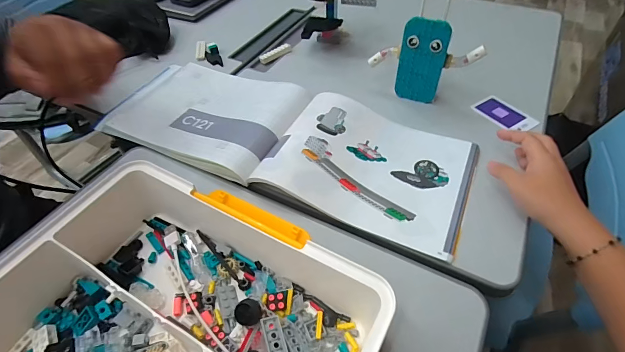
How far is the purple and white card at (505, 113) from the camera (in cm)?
51.6
